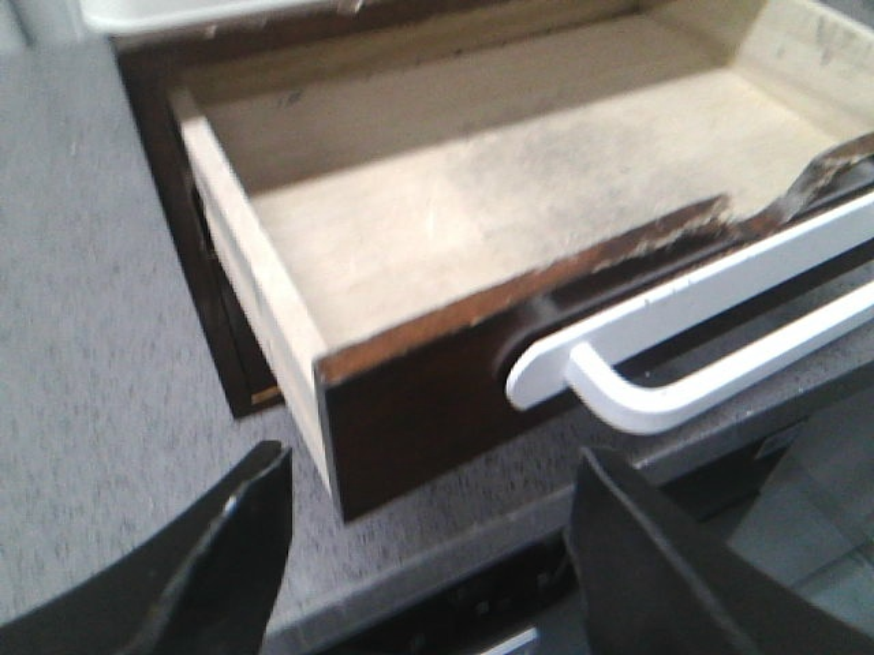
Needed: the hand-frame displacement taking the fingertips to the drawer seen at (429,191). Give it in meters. Left: 0.001 m, up: 0.006 m, forward: 0.234 m.
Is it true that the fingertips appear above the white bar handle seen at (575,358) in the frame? No.
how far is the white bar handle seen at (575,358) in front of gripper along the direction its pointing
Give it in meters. 0.088 m.
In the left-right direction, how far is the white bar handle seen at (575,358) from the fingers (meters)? Right: 0.044 m.
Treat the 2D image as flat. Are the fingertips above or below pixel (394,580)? Above.
